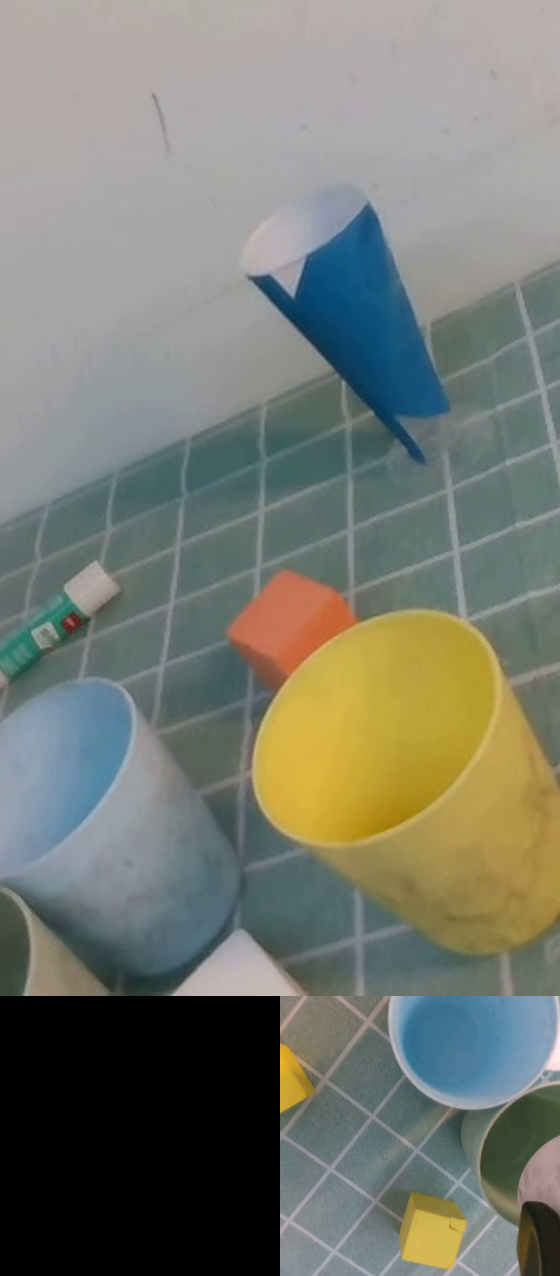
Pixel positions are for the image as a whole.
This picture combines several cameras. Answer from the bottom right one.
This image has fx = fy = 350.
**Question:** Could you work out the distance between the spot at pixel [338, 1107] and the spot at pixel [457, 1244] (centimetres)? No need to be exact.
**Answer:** 12 centimetres.

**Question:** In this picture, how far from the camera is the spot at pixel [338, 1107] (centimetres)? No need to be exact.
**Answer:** 24 centimetres.

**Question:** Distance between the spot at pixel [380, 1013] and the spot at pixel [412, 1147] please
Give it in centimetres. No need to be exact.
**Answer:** 9 centimetres.

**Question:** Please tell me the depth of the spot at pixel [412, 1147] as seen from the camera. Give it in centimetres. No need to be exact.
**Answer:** 25 centimetres.

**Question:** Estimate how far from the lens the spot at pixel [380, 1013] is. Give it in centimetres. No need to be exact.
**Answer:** 24 centimetres.

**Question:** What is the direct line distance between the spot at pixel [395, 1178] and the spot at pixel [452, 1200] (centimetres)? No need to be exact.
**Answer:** 5 centimetres.

